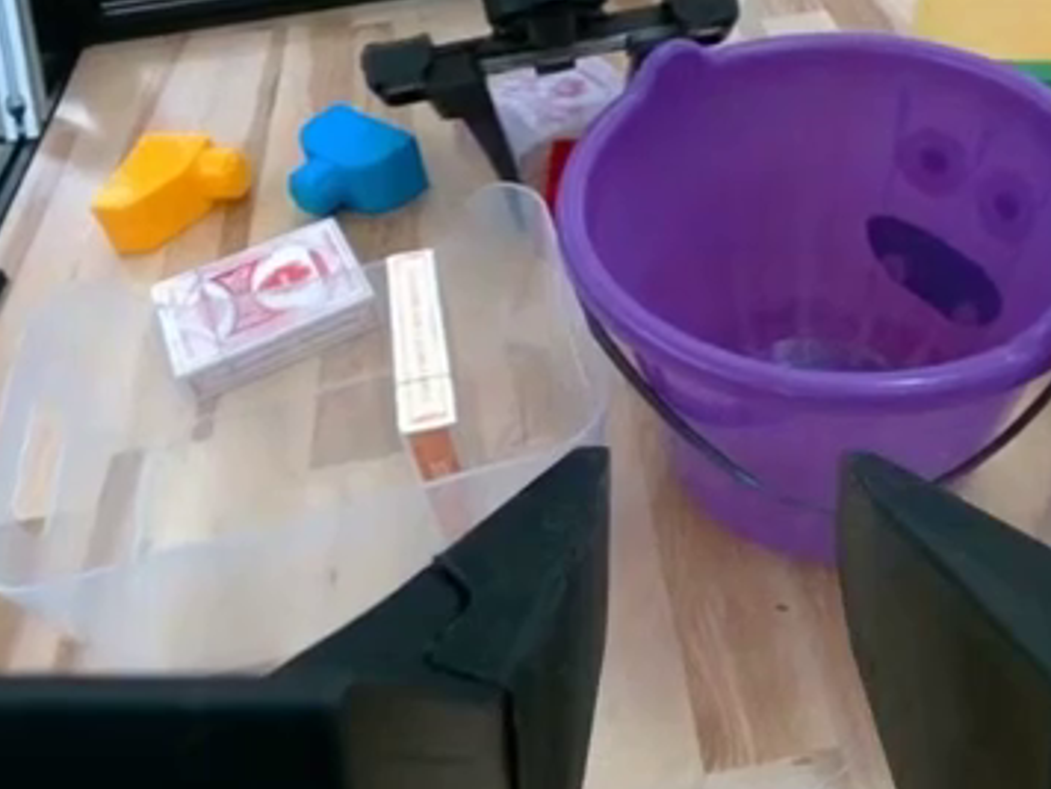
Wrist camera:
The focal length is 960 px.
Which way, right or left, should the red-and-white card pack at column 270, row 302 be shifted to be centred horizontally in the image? right
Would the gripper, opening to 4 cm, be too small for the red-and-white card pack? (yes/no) Yes.
